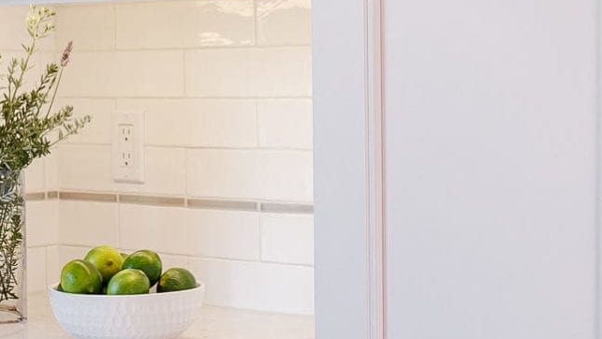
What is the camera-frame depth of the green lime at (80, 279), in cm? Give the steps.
Opposite edges: (57, 284), (103, 284)
Physical size across the line of sight ≈ 6.5 cm
Size in the image = 103 - 57 = 46 px
Focal length ≈ 1570 px
Depth = focal length × physical size / size in the image = 1570 × 6.5 / 46 = 221.8 cm
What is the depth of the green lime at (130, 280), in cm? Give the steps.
Opposite edges: (106, 285), (151, 284)
Physical size across the line of sight ≈ 6.3 cm
Size in the image = √((151 - 106)² + (285 - 284)²) = 45 px
Depth = focal length × physical size / size in the image = 1570 × 6.3 / 45 = 219.8 cm
